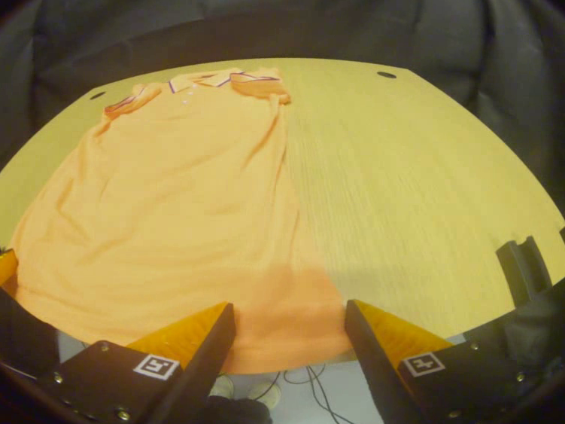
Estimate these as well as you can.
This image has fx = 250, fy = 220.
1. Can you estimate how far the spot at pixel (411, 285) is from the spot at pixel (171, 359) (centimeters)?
Straight line: 17.5 cm.
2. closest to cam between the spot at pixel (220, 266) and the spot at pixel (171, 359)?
It looks like the spot at pixel (171, 359) is nearer.
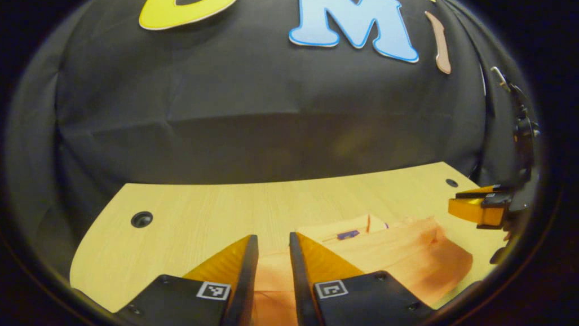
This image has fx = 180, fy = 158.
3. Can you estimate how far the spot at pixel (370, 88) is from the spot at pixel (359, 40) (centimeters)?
Straight line: 14.4 cm.
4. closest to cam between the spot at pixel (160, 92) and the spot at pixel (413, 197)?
It looks like the spot at pixel (160, 92) is nearer.
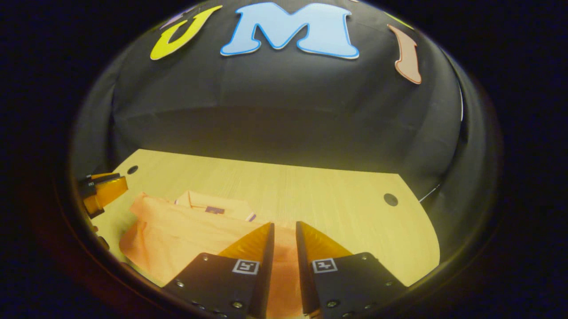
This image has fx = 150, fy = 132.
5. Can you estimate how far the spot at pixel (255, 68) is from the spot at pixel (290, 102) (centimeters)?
Straight line: 13.6 cm.
